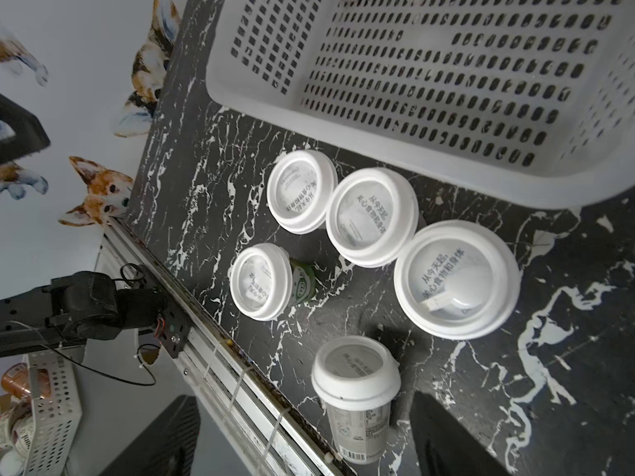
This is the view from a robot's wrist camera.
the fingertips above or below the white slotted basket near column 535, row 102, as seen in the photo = below
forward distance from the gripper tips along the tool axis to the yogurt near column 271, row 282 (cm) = 15.4
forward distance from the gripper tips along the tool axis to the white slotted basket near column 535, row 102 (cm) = 17.8
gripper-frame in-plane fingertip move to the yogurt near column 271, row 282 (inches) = 1.3 left, then 2.0 down
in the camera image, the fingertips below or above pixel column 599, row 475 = above
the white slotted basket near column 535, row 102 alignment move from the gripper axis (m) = 0.177 right, then 0.088 up
